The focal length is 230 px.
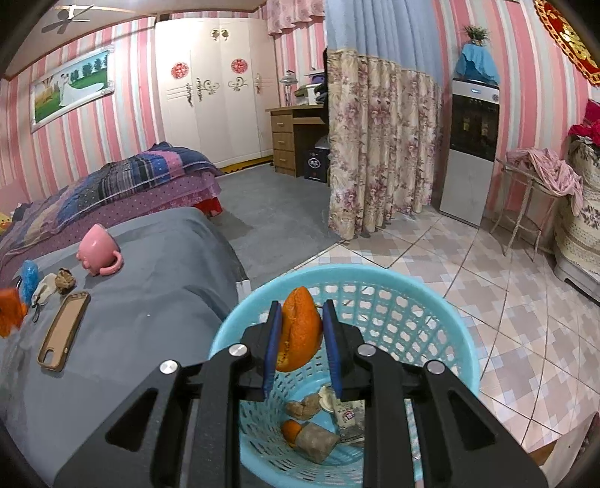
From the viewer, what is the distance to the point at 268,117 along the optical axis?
2696 millimetres

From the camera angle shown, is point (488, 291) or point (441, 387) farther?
point (488, 291)

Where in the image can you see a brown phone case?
[64, 330]

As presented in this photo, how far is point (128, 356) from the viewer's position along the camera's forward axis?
0.579 ft

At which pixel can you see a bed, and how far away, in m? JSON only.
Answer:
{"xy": [131, 188], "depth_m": 0.961}

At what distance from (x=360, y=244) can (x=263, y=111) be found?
93.80 inches

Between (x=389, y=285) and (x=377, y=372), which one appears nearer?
(x=377, y=372)

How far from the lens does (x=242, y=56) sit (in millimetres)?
2083

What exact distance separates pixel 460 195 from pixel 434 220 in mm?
272

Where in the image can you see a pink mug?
[99,250]

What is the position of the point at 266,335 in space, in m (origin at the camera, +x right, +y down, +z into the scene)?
(-0.014, 0.037, 0.090)

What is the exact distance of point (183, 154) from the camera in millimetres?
1159

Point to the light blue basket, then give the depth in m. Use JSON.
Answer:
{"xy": [440, 303], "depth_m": 0.209}

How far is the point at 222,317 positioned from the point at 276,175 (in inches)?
91.21

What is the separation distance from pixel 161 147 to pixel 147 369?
244.4 cm

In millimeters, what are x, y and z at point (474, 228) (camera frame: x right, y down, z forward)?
(1235, -131, 1299)

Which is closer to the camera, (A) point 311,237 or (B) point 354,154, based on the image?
(B) point 354,154

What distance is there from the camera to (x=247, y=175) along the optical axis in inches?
99.76

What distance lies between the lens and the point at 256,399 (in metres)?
0.065

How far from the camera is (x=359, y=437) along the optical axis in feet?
0.812

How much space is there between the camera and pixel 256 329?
0.313ft
